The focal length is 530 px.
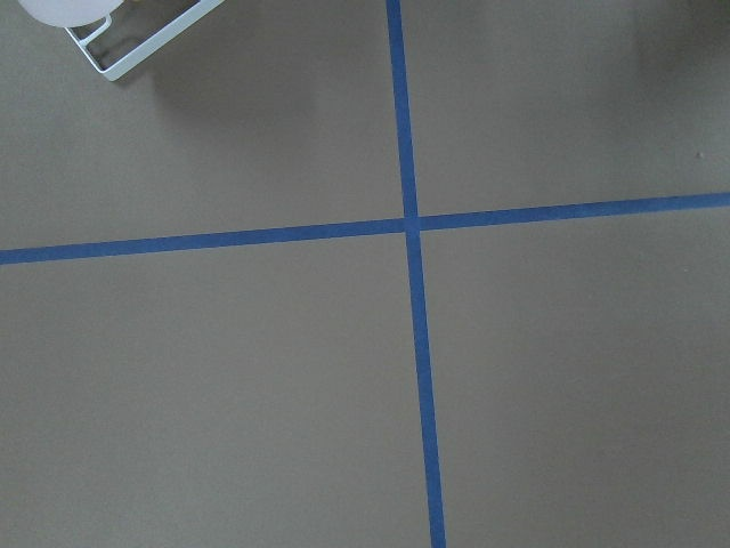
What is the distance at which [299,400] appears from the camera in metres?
0.371

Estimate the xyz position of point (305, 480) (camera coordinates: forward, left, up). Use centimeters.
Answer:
(36.9, 4.2, -14.1)

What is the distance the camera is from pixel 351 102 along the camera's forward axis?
1.241 ft

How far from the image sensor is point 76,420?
1.226 feet

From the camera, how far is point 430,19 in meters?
0.379

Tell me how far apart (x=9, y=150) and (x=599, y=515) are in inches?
19.29

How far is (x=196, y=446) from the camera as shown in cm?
37.2

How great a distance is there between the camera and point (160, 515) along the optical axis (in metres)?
0.370

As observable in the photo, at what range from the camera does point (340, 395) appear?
1.217 feet

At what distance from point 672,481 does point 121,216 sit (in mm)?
427

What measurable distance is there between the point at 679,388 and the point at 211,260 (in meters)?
0.338

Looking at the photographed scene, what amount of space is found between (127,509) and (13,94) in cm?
30.9

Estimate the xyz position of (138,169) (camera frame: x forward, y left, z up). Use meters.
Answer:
(0.379, 0.162, 0.077)

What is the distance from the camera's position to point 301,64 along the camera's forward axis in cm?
38.0

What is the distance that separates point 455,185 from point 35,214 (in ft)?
0.985

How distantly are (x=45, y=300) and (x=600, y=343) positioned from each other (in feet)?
1.287

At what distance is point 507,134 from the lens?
14.78 inches

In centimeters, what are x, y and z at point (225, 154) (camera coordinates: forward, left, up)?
(37.8, 10.0, 8.7)
